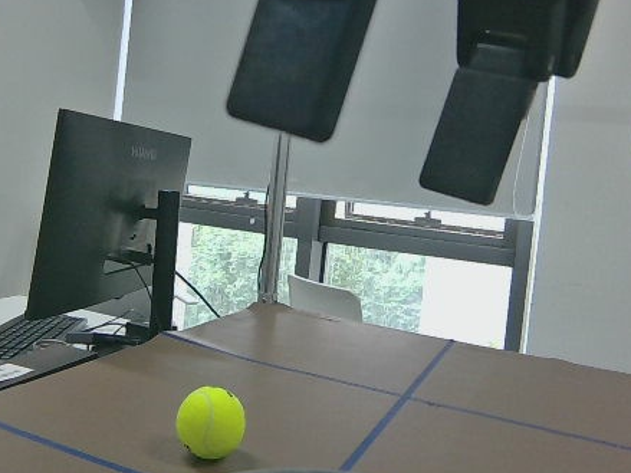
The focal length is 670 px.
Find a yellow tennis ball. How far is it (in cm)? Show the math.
Location: (210, 414)
Edges: (210, 387), (210, 459)
Span in pixels = 459 − 387 = 72 px
True span ≈ 6.6 cm
Distance = focal length × true span / span in pixels = 670 × 6.6 / 72 = 61.4 cm
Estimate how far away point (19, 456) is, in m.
0.617
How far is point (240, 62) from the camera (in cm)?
14.9
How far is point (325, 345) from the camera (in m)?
1.126
